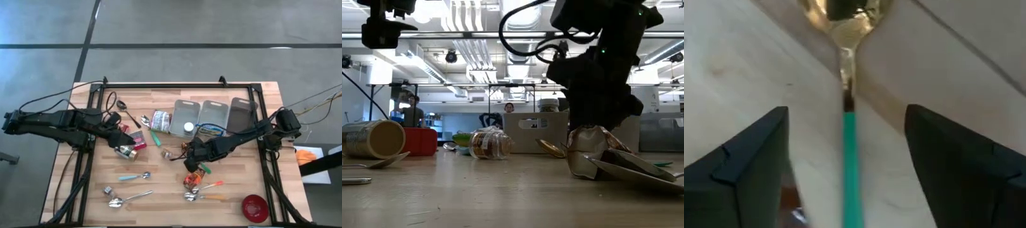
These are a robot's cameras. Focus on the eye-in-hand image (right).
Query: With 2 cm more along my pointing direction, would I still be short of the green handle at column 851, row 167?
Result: no
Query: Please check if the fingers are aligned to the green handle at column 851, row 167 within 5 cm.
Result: yes
